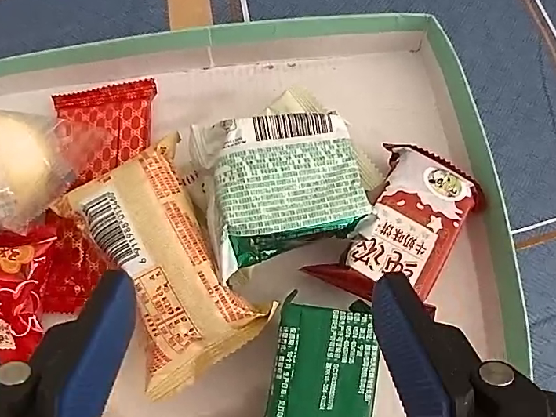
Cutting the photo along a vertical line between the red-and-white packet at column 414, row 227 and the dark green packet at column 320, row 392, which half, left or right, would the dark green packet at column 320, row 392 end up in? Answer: left
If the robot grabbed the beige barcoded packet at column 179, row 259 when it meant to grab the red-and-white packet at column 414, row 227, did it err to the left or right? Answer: left
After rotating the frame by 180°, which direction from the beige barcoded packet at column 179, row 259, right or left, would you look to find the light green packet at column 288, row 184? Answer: left
